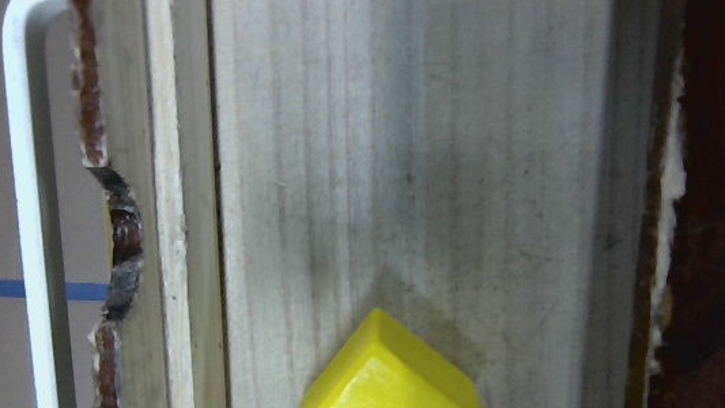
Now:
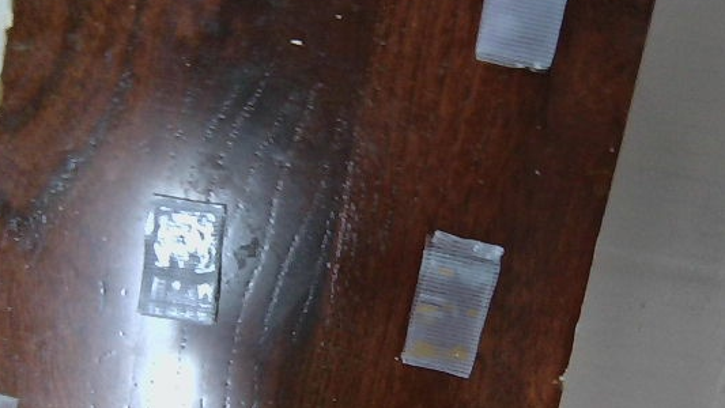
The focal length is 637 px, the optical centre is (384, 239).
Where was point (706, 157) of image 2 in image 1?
out of view
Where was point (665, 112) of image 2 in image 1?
out of view
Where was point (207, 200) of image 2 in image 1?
out of view
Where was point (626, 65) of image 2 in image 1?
out of view
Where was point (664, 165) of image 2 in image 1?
out of view
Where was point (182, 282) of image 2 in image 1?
out of view
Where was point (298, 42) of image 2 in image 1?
out of view
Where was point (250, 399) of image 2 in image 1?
out of view
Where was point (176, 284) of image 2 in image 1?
out of view
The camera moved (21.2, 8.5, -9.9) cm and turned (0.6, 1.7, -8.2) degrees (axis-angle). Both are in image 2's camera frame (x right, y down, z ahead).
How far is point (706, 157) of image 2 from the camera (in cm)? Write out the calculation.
In image 1: out of view, so can't triangulate
Depth ≈ 45.5 cm
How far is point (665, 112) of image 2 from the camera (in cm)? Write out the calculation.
In image 1: out of view, so can't triangulate
Depth ≈ 44.8 cm
